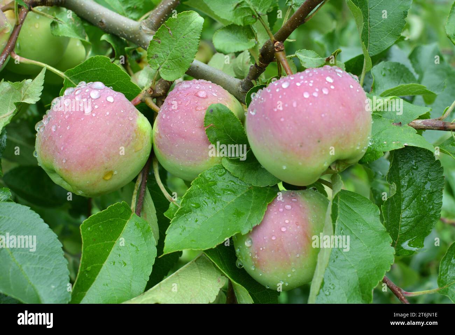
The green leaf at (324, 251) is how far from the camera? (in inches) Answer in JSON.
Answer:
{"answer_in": 13.6}
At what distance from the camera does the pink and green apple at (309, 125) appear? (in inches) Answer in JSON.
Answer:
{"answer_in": 13.4}
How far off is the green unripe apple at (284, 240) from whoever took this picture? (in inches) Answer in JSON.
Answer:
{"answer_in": 14.5}
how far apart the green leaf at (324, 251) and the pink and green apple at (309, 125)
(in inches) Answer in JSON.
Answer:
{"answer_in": 2.8}
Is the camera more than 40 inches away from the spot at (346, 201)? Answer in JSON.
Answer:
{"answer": false}
